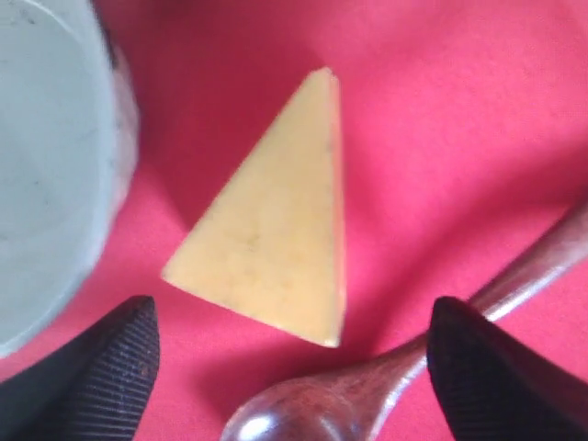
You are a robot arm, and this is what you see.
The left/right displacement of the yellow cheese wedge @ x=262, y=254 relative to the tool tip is 0.4 inches left.
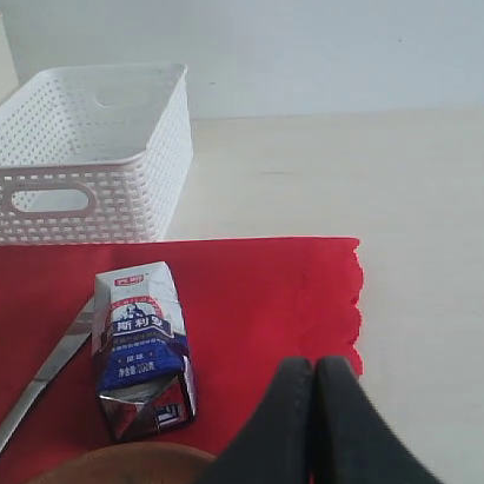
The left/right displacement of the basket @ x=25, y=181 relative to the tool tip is 7.8 inches left.
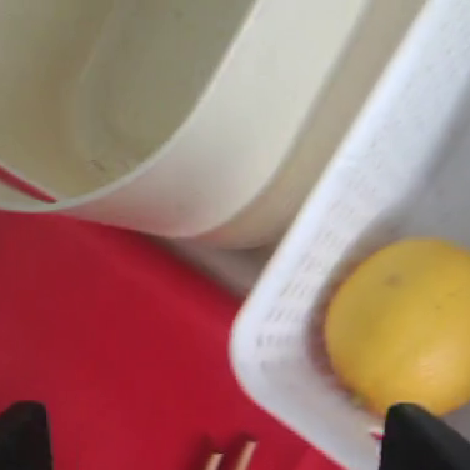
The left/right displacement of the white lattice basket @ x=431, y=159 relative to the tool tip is 3.3 inches right.
